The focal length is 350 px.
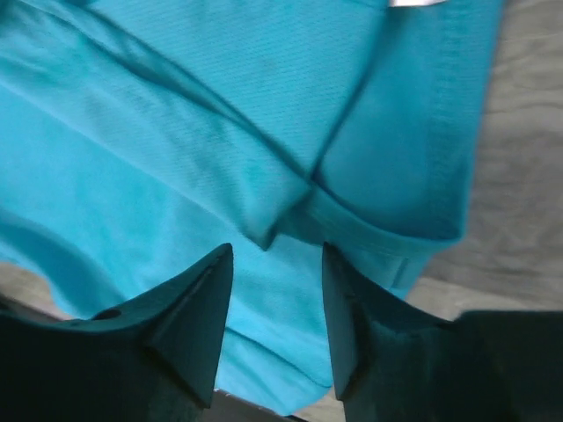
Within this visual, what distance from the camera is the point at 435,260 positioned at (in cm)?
13.6

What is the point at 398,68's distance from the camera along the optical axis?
102 mm

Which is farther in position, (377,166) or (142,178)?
(142,178)

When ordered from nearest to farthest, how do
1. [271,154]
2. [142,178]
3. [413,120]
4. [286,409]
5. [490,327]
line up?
[490,327]
[413,120]
[271,154]
[142,178]
[286,409]

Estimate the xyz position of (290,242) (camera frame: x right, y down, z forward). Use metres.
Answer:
(0.001, 0.015, 0.158)

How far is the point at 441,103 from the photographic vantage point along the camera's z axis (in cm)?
10.2

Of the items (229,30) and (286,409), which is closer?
(229,30)

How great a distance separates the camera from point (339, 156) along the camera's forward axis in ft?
0.411

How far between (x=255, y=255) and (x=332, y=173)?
6.5cm

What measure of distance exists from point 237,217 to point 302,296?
0.182 feet

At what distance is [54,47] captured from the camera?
0.468ft

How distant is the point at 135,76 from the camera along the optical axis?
134 mm

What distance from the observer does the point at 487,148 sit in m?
0.105

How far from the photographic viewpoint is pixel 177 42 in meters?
0.123

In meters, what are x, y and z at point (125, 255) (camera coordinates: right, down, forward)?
(-0.105, 0.030, 0.221)

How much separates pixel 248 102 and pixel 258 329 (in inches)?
5.33

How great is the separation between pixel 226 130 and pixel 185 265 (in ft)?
0.315

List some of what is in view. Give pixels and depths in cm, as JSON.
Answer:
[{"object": "shirt", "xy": [264, 176], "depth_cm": 13.6}]
